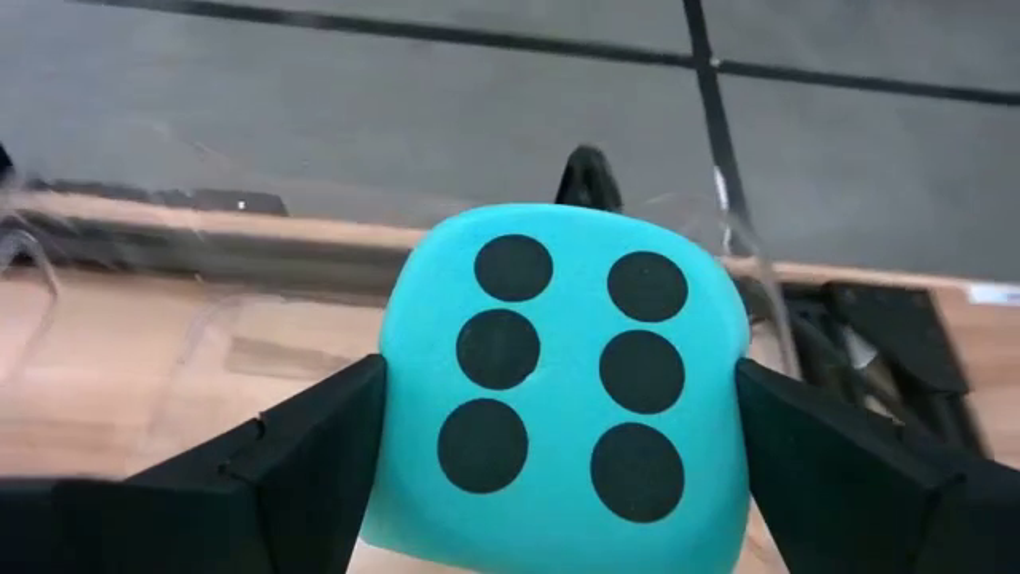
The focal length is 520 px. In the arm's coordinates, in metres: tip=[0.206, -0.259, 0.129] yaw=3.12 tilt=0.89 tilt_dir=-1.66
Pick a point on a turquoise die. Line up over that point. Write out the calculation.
Turquoise die: at (558, 401)
Going straight down, the gripper lands at: (559, 377)
Error right in the picture: about -0.002 m
Error up in the picture: about -0.008 m
Picture right, in the arm's axes = (cos(yaw), sin(yaw)) = (cos(3.12), sin(3.12)) = (-1.000, 0.022)
Picture up, in the arm's axes = (-sin(yaw), cos(yaw)) = (-0.022, -1.000)
Move = error right * picture right + error up * picture up = -0.002 * (-1.000, 0.022) + (-0.008) * (-0.022, -1.000) = (0.002, 0.008) m
Target = tip + move = (0.206, -0.259) + (0.002, 0.008) = (0.208, -0.251) m
Distance to move = sqrt(0.002^2 + 0.008^2) = 0.008 m
Lined up to begin with (within 0.02 m)? 0.008 < 0.02, so yes
